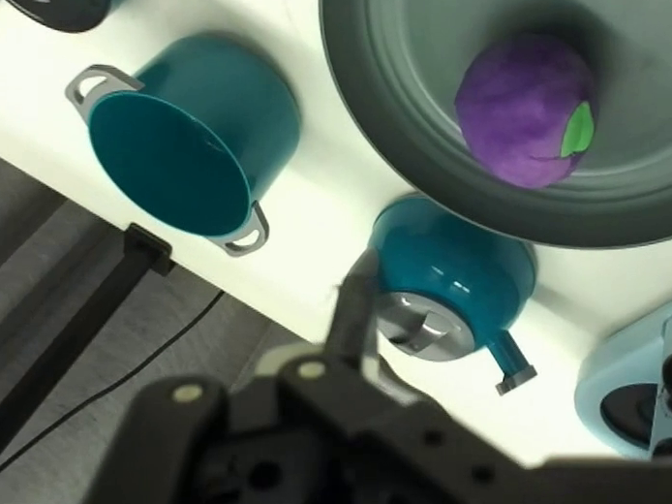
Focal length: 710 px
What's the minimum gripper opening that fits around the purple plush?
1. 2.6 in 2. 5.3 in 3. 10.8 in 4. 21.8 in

1

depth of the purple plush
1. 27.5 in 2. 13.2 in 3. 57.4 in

2

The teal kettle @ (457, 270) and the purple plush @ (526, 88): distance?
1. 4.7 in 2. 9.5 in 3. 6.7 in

3

